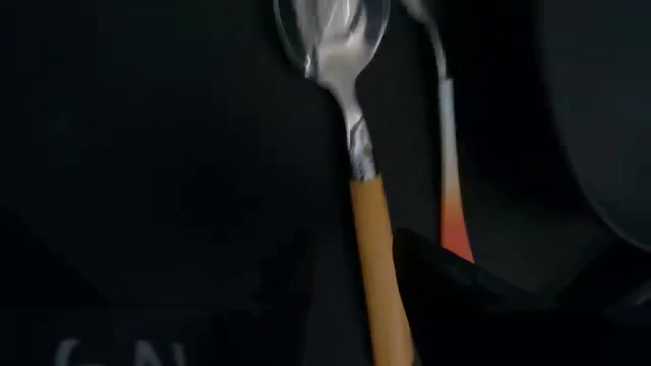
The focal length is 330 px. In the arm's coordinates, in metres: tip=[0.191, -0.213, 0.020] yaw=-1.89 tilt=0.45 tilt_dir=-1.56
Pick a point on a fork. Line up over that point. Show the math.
Fork: pixel (451, 162)
Going straight down, the gripper lands at: (319, 216)
Gap right in the image ~ 0.060 m
Gap up in the image ~ 0.021 m
Image right, in the arm's axes = (cos(yaw), sin(yaw)) = (cos(-1.89), sin(-1.89)) = (-0.314, -0.949)
Image up, in the arm's axes = (-sin(yaw), cos(yaw)) = (0.949, -0.314)
Move = gap right * image right + gap up * image up = 0.060 * (-0.314, -0.949) + 0.021 * (0.949, -0.314) = (0.001, -0.064) m
Goal = tip + move = (0.191, -0.213) + (0.001, -0.064) = (0.192, -0.277) m
Distance to move = sqrt(0.001**2 + (-0.064)**2) = 0.064 m
Already lined up (within 0.02 m)? 0.064 >= 0.02, so no
